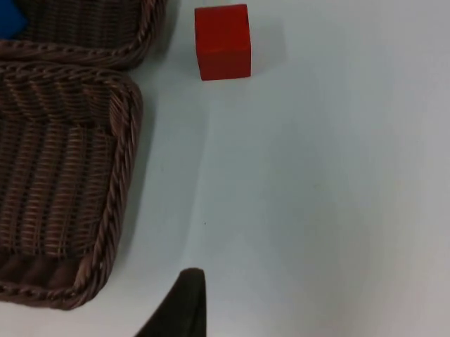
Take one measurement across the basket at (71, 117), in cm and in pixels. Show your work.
True size ≈ 19.9 cm
Opposite edges: (71, 66), (71, 308)
Size in the image = 308 − 66 = 242 px
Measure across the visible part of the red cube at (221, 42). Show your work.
True size ≈ 4.8 cm
Opposite edges: (196, 45), (249, 40)
Size in the image = √((249 − 196)² + (45 − 40)²) = 53 px
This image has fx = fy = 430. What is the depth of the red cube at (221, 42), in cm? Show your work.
Depth = focal length × true size ÷ size in the image = 430 × 4.8 ÷ 53 = 38.9 cm
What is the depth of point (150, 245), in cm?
38.2
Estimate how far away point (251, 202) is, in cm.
38.9
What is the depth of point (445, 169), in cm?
38.8
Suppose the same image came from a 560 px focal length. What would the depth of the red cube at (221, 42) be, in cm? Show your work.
Depth = focal length × true size ÷ size in the image = 560 × 4.8 ÷ 53 = 50.7 cm
